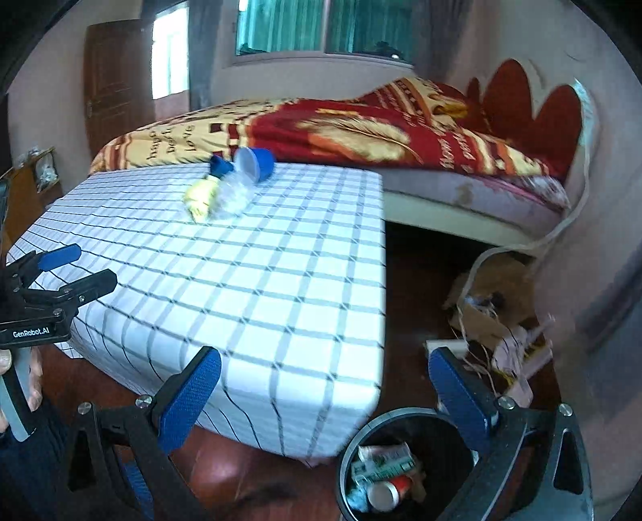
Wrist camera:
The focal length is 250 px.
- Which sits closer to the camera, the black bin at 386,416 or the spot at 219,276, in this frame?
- The spot at 219,276.
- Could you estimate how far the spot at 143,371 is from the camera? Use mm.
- 210 millimeters.
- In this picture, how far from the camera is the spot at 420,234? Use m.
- 1.14 meters.
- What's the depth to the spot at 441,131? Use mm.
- 585 millimeters.
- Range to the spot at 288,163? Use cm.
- 62 centimeters.
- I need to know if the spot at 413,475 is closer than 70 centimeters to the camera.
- Yes.
